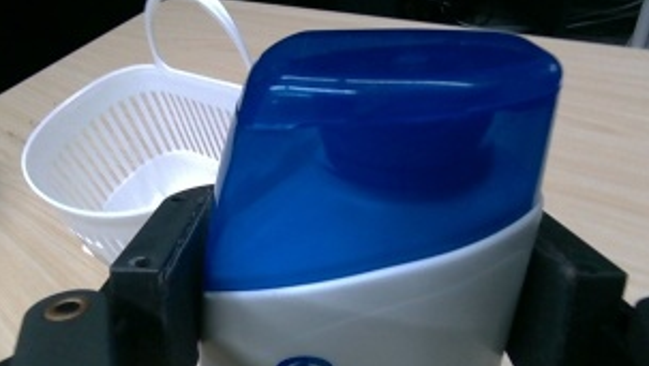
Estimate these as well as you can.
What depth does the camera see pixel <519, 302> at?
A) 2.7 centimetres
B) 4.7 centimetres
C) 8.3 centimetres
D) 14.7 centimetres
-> C
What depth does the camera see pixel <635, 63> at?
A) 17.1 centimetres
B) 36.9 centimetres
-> B
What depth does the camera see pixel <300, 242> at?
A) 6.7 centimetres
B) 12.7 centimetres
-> A
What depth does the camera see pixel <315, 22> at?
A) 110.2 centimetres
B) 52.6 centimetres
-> B
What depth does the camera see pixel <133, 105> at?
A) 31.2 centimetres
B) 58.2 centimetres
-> A
